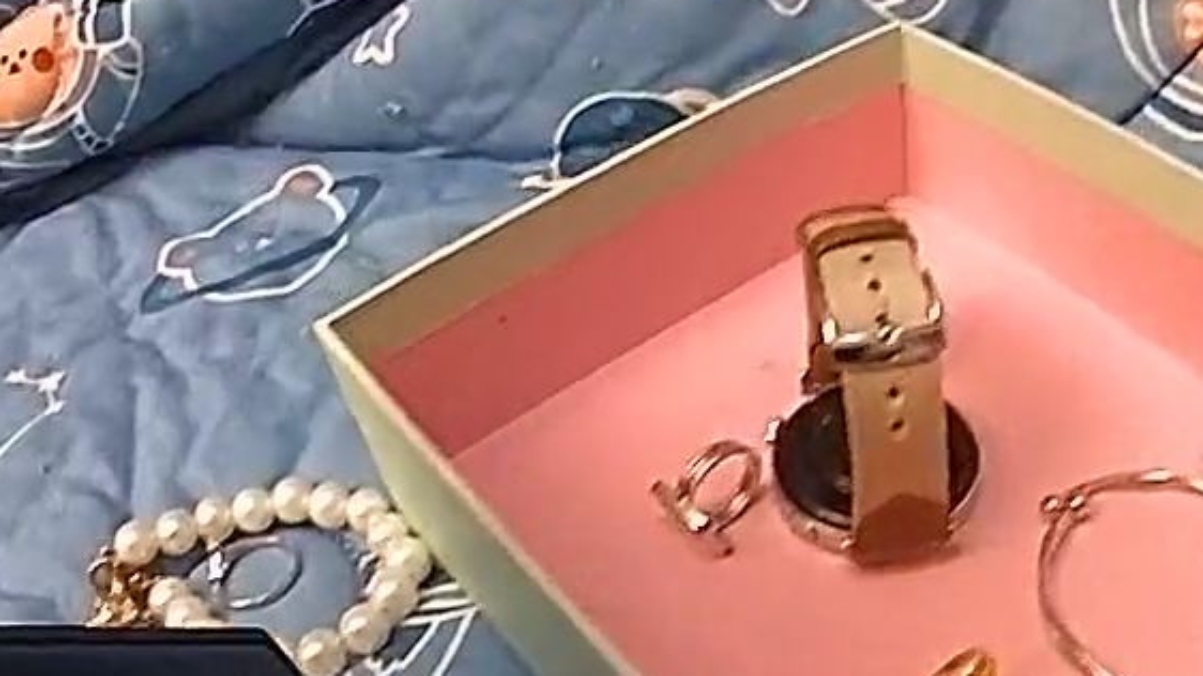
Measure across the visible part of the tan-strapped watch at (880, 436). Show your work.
True size ≈ 6.4 cm
Opposite edges: (866, 209), (888, 563)
Apparent size = sqrt((888 - 866)^2 + (563 - 209)^2) = 355 px
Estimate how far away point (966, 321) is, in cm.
28.6
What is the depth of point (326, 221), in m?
0.338
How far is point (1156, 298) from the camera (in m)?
0.265
